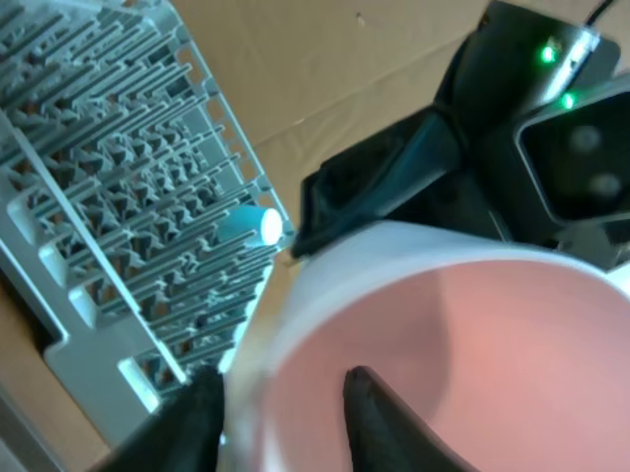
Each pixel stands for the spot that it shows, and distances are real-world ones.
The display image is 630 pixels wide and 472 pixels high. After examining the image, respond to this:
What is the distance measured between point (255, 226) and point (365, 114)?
14.32 inches

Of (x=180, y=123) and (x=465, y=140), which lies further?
(x=180, y=123)

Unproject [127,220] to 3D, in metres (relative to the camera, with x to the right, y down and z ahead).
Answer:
(-0.222, -0.018, 0.490)

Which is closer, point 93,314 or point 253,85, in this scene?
point 93,314

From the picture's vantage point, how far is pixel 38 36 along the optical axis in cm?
38.5

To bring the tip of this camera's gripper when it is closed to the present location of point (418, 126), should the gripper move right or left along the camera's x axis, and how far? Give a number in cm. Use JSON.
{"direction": "right", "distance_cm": 4.5}

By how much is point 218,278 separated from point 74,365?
0.232 meters

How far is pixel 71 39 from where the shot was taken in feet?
1.409

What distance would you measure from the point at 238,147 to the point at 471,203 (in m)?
0.628

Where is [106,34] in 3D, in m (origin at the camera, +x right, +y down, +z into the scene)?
(-0.256, -0.248, 0.502)

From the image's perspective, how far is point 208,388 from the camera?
80mm

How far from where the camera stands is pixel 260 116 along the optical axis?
0.856 meters

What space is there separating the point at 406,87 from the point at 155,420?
840 mm

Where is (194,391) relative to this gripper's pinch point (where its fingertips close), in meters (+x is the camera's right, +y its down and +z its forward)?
(-0.014, -0.005, -0.018)

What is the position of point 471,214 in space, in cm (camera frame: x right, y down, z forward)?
(6.0, -0.8, 17.1)

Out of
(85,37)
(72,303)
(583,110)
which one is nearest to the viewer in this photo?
(583,110)

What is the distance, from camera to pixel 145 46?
23.03 inches

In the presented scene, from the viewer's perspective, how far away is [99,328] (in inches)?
12.82

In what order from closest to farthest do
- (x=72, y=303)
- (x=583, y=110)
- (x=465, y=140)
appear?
(x=583, y=110) < (x=465, y=140) < (x=72, y=303)

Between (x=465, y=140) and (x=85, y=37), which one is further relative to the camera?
(x=85, y=37)

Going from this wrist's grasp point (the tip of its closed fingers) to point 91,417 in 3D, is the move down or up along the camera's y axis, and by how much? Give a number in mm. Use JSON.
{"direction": "down", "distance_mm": 125}

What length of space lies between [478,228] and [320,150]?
73.0cm

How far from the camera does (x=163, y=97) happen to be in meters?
0.622

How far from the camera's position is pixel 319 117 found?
0.851 meters

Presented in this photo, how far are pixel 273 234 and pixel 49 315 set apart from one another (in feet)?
1.184

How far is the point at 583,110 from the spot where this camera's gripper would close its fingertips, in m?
0.128

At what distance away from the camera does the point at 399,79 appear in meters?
0.816
